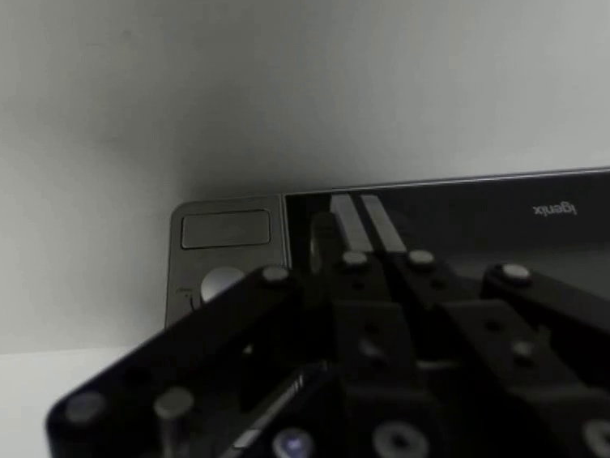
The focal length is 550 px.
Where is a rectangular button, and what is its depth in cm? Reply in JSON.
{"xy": [219, 229], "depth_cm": 37.1}
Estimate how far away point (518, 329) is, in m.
0.096
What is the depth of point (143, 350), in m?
0.098
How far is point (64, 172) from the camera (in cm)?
37.6
